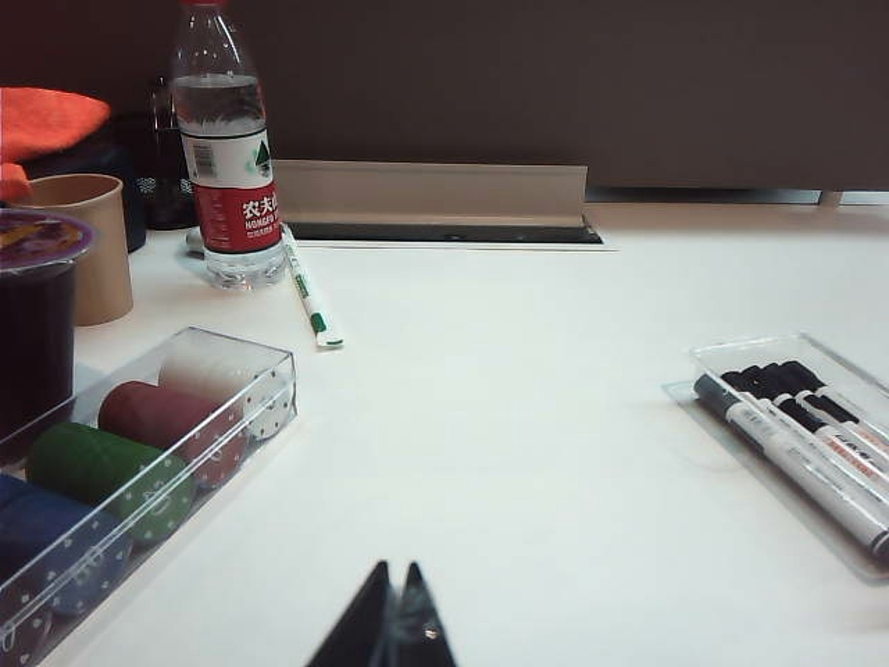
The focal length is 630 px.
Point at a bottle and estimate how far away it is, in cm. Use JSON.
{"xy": [225, 154], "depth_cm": 47.3}
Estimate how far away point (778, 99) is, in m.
0.695
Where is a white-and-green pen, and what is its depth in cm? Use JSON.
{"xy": [310, 289], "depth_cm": 51.8}
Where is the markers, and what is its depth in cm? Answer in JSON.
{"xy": [806, 445], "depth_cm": 34.0}
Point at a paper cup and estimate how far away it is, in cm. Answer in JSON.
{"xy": [106, 267], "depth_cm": 46.1}
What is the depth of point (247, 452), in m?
0.339
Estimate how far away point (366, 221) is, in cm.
68.7
